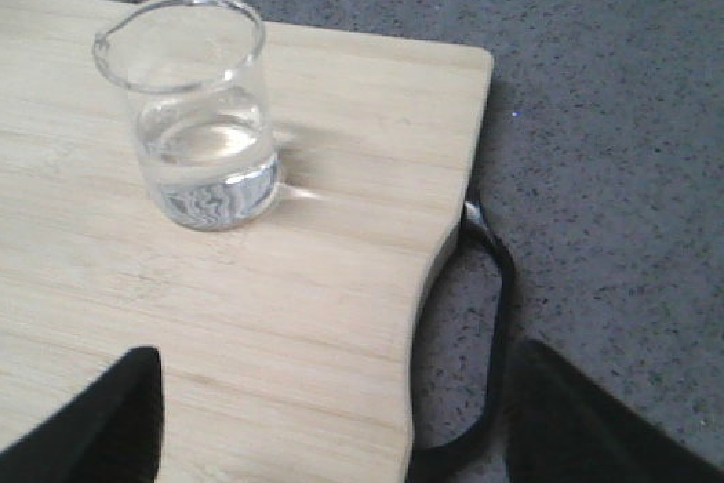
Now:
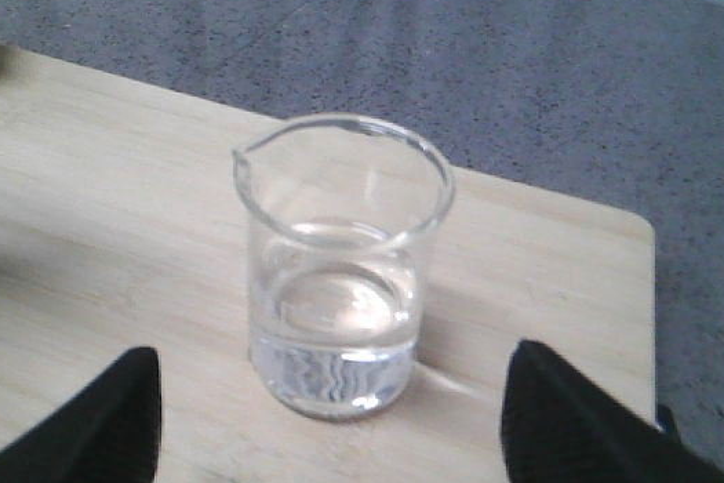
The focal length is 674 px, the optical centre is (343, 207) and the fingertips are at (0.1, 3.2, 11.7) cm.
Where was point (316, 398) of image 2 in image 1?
[201, 216]
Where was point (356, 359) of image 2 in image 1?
[225, 182]
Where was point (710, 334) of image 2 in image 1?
[540, 136]
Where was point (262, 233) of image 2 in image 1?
[135, 101]
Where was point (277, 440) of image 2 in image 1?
[174, 248]
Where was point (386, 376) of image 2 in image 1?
[253, 192]
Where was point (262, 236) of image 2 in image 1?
[136, 103]
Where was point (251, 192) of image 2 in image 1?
[113, 67]
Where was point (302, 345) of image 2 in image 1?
[184, 180]
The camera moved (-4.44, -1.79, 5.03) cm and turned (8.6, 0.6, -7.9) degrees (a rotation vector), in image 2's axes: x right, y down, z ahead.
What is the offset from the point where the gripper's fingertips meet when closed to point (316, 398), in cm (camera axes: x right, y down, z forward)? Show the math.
Match in image 1: (201, 216)
Lens distortion: small
Corrected for the turn = (201, 216) rotated by (-8.6, -0.6, 7.9) degrees = (185, 297)
Shift in x = 185 - 316 = -131 px
Pixels from centre = 185 - 343 = -158 px
Depth = (focal length * move right - pixels from centre * move ahead) / shift = (674 * (-4.44) - (-158) * 5.03) / (-131) = (-2992.56 - (-794.74)) / (-131) = -2197.82 / (-131) = 16.8 cm
Right of the camera = (x - centre x) * depth / focal length = (316 - 343) * 16.8 / 674 = -0.7 cm
Down from the camera = (y - centre y) * depth / focal length = (398 - 207) * 16.8 / 674 = 4.8 cm
Offset = (right, down, depth) - fingertips = (-0.7, 4.8, 16.8) - (0.1, 3.2, 11.7) = (-0.8, 1.6, 5.1) cm
Between the fingers? no
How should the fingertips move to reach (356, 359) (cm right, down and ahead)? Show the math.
Match in image 1: (225, 182)
Lens distortion: small
Corrected for the turn = (225, 182) rotated by (-8.6, -0.6, 7.9) degrees = (215, 267)
Shift in x = 215 - 356 = -141 px
Pixels from centre = 215 - 343 = -128 px
Depth = (focal length * move right - pixels from centre * move ahead) / shift = (674 * (-4.44) - (-128) * 5.03) / (-141) = (-2992.56 - (-643.84)) / (-141) = -2348.72 / (-141) = 16.7 cm
Right of the camera = (x - centre x) * depth / focal length = (356 - 343) * 16.7 / 674 = 0.3 cm
Down from the camera = (y - centre y) * depth / focal length = (359 - 207) * 16.7 / 674 = 3.8 cm
Offset = (right, down, depth) - fingertips = (0.3, 3.8, 16.7) - (0.1, 3.2, 11.7) = (0.2, 0.6, 5.0) cm
Between the fingers? no
